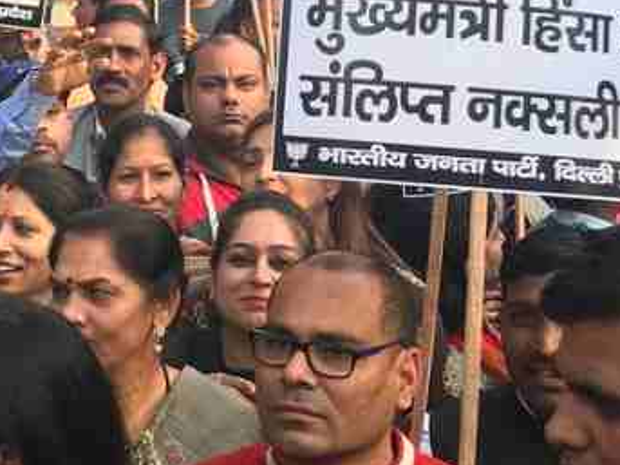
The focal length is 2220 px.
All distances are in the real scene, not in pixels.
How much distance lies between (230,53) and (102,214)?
3.26 metres

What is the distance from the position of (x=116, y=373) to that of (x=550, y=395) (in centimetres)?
95

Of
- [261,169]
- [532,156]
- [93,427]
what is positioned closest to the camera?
[93,427]

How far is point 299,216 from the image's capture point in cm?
586

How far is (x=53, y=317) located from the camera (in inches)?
157

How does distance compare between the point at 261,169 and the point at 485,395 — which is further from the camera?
the point at 261,169

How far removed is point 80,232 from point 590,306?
2.25 m

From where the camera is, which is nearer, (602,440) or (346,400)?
(602,440)

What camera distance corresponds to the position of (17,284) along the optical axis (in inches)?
232

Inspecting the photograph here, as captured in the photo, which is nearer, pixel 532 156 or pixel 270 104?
pixel 532 156

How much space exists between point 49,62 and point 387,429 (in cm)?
445

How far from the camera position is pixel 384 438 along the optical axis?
4.14 m

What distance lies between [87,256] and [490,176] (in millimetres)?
918

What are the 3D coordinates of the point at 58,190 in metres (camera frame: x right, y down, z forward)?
(-0.68, -0.11, 5.97)

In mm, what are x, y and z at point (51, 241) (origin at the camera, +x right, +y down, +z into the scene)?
(-630, 22, 5394)

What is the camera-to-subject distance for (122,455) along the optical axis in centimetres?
390

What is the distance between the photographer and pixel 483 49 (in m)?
4.80

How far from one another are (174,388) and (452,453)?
70cm

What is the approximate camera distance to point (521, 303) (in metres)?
5.12

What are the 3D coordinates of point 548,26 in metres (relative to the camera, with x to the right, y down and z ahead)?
(0.51, -0.44, 4.83)

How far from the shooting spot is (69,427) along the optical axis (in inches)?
151

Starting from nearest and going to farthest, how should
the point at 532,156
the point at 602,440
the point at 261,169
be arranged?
the point at 602,440
the point at 532,156
the point at 261,169

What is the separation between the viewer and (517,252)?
5199 millimetres
